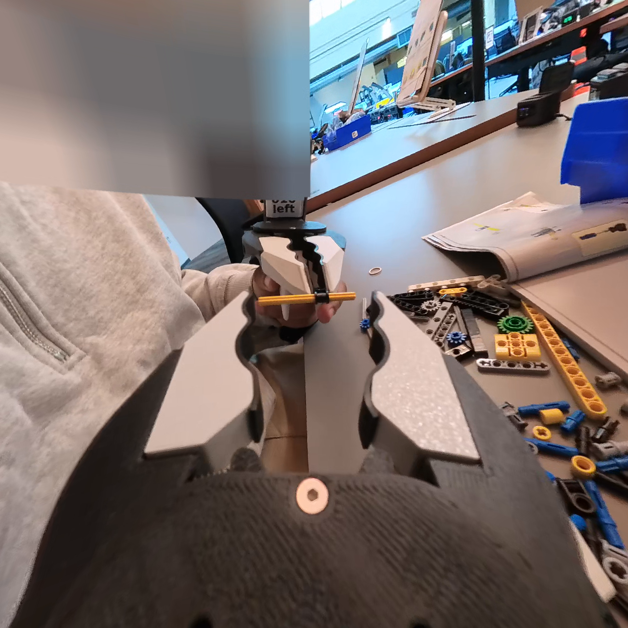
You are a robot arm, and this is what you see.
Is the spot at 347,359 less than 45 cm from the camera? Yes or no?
yes
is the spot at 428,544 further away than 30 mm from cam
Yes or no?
yes
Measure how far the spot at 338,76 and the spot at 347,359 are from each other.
647.6 cm
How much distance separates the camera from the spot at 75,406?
16.6 cm
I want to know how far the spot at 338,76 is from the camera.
490.8 cm
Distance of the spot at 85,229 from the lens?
21.3 cm
